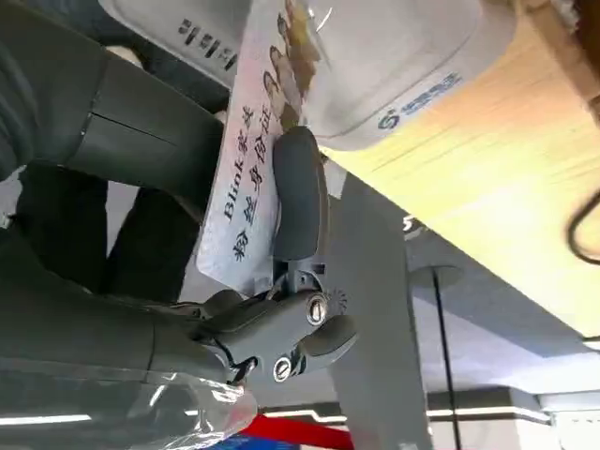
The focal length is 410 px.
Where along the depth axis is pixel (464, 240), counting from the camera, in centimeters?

about 31.0 cm

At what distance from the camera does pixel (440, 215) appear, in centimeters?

about 28.3 cm

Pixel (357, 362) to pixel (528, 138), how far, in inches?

about 34.3 in

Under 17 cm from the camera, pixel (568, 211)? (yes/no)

no

